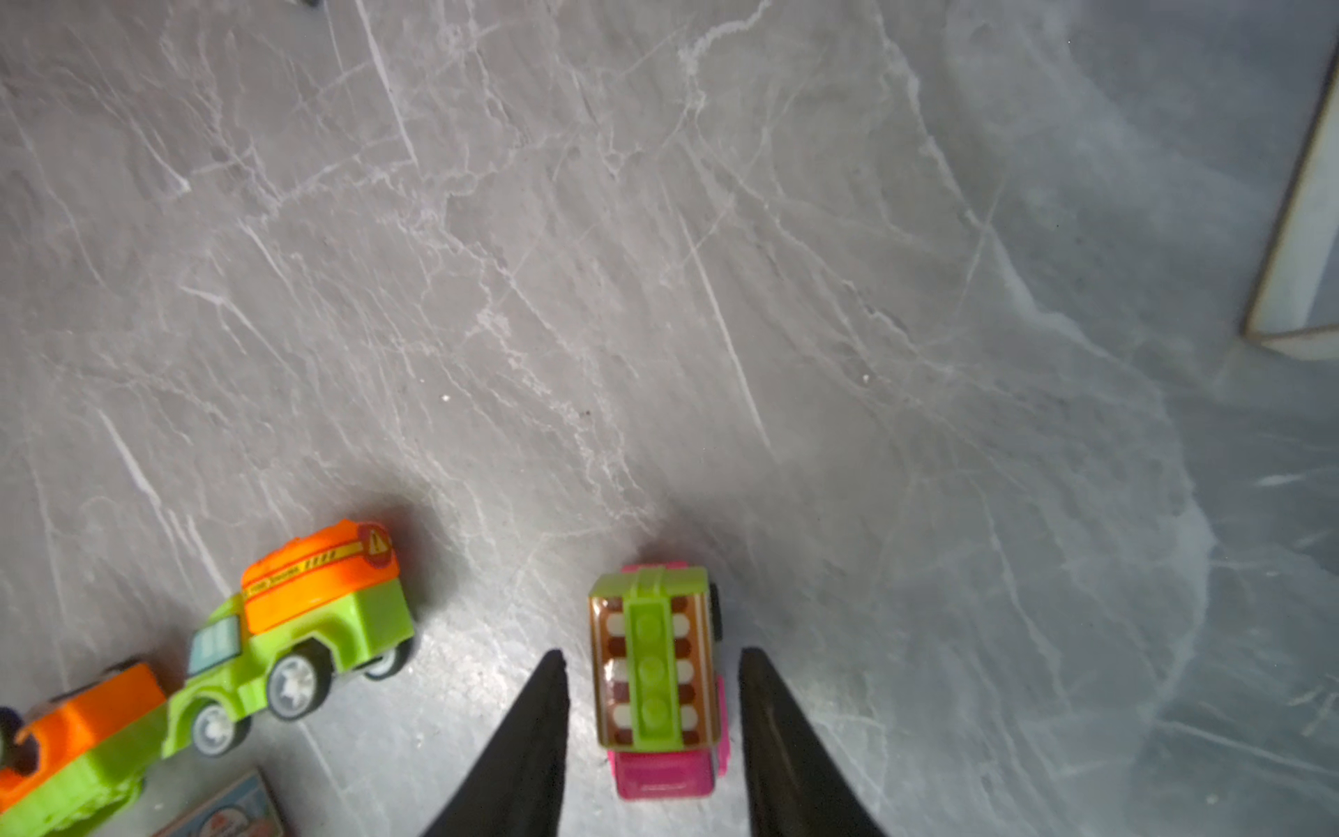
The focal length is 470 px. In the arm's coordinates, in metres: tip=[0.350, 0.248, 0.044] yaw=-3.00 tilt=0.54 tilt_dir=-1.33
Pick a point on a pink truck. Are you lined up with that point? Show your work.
Pink truck: at (656, 682)
Where the gripper would land: (657, 676)
Gap right in the image ≈ 0.000 m
Gap up in the image ≈ -0.001 m
Image right, in the arm's axes = (cos(yaw), sin(yaw)) = (cos(-3.00), sin(-3.00)) = (-0.990, -0.141)
Image up, in the arm's axes = (-sin(yaw), cos(yaw)) = (0.141, -0.990)
Move = gap right × image right + gap up × image up = 0.000 × (-0.990, -0.141) + (-0.001) × (0.141, -0.990) = (0.000, 0.001) m
Target = tip + move = (0.350, 0.248) + (0.000, 0.001) = (0.350, 0.249) m
Distance to move = √(0.000² + 0.001²) = 0.001 m
Lined up (within 0.02 m)? 0.001 < 0.02, so yes
